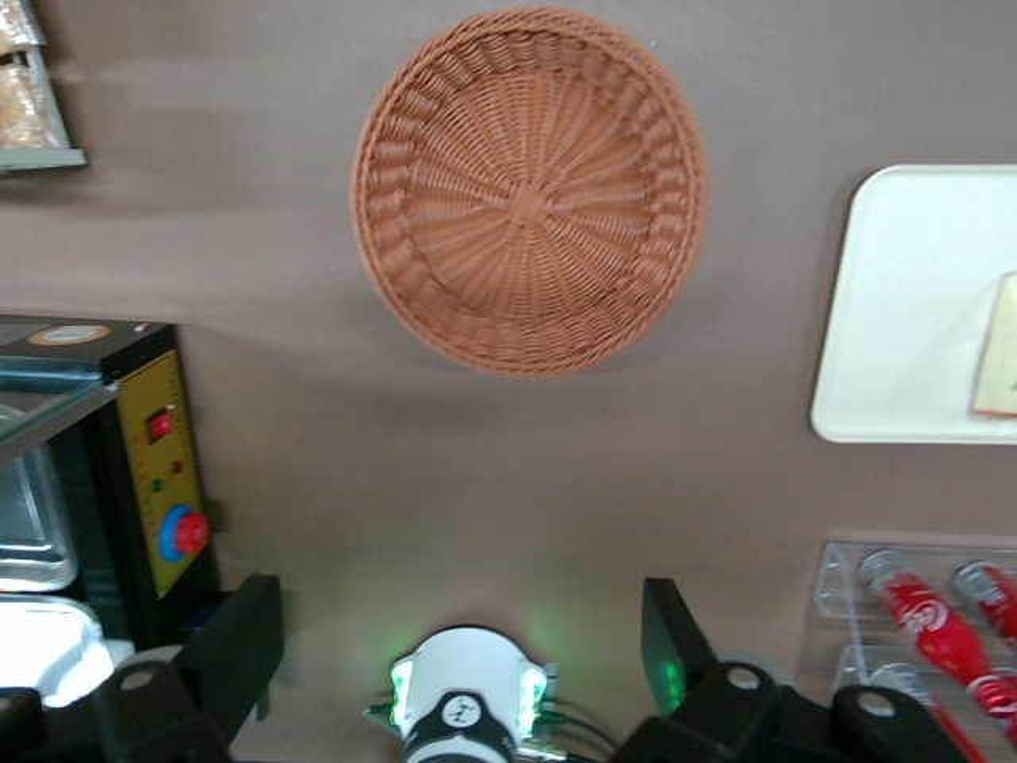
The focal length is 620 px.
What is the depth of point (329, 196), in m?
0.563
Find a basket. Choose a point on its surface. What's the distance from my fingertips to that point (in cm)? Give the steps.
Where the fingertips would meet: at (467, 587), depth ~ 16.3 cm
Basket: at (531, 166), depth ~ 53.3 cm
Ahead = object depth - fingertip depth = 53.3 - 16.3 = 37.0 cm
Right of the fingertips ~ 2.8 cm
Down from the fingertips ~ -24.6 cm
Straight-line distance = sqrt(ahead**2 + right**2 + down**2) = sqrt(37.0**2 + 2.8**2 + (-24.6)**2) = 44.5 cm
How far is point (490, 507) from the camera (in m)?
0.681
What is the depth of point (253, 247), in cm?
58.4
